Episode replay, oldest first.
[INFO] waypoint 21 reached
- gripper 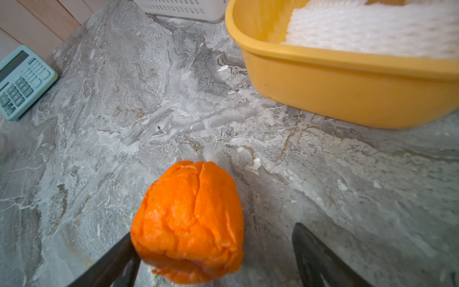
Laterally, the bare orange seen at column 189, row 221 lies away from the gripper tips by 1.5 centimetres to the left.
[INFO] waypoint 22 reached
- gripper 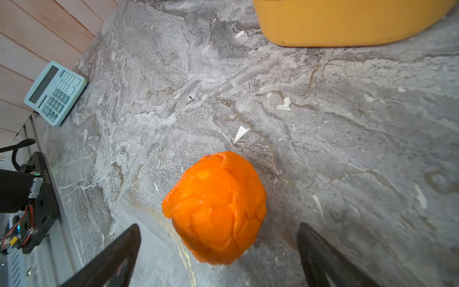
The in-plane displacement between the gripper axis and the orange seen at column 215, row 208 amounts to 0.3 centimetres to the left and 2.2 centimetres up.
